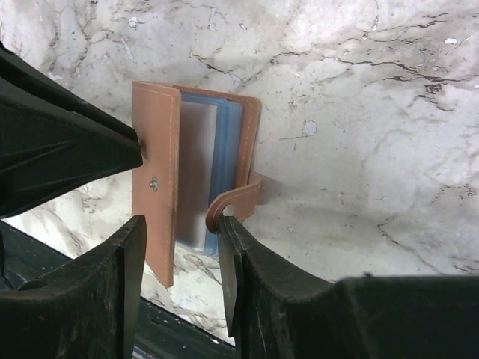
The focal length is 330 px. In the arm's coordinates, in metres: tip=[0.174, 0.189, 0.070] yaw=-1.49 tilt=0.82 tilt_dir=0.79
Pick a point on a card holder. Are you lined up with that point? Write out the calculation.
Card holder: at (156, 99)
Going straight down, the gripper lands at: (225, 197)
Gap right in the picture ≈ -0.026 m
Gap up in the picture ≈ 0.054 m
Picture right, in the arm's axes = (cos(yaw), sin(yaw)) = (cos(-1.49), sin(-1.49)) = (0.081, -0.997)
Picture up, in the arm's axes = (-sin(yaw), cos(yaw)) = (0.997, 0.081)
Move = gap right × picture right + gap up × picture up = -0.026 × (0.081, -0.997) + 0.054 × (0.997, 0.081) = (0.052, 0.030) m
New position = tip + move = (0.174, 0.189) + (0.052, 0.030) = (0.226, 0.219) m
Length of the move = √(0.052² + 0.030²) = 0.060 m
Lined up (within 0.02 m)? 0.060 ≥ 0.02, so no
